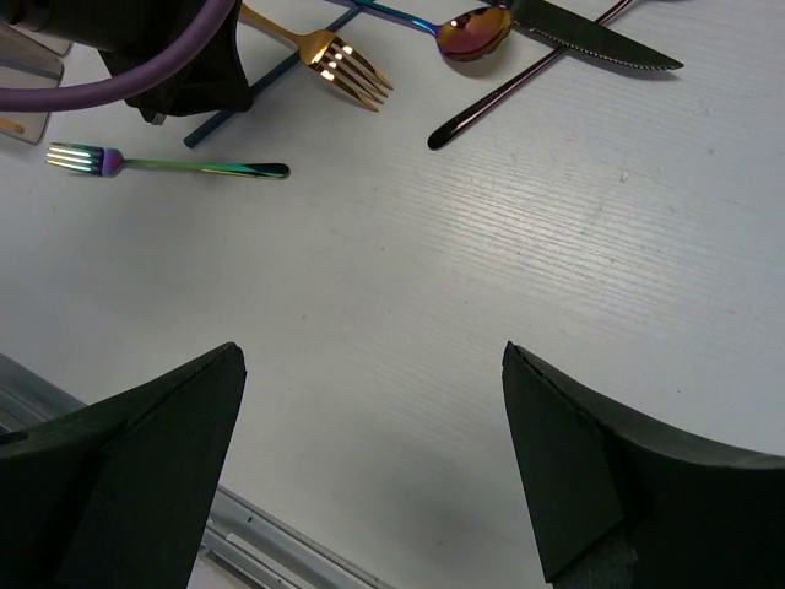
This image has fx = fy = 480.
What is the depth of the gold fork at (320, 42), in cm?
29.7
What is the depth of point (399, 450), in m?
0.30
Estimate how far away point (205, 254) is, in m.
0.36
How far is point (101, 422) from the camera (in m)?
0.08
